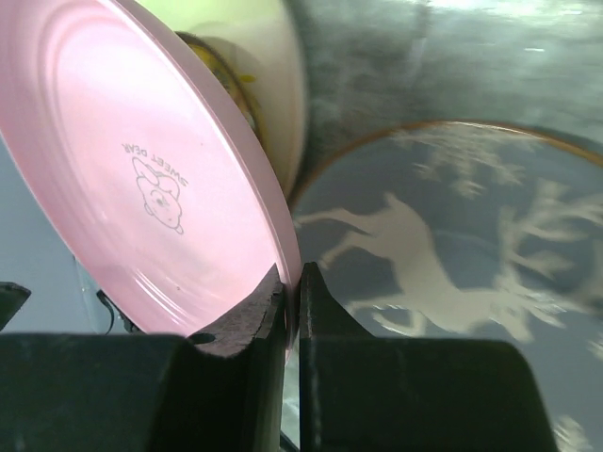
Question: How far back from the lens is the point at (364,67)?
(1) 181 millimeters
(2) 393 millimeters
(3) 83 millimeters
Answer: 1

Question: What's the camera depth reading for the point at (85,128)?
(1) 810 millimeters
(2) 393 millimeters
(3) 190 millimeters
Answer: 3

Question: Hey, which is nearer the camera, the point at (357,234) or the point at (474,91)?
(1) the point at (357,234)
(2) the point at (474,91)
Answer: 2

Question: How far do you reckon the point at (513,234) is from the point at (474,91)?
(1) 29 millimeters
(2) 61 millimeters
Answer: 2

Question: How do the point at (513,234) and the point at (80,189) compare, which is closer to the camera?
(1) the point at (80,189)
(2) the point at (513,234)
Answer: 2

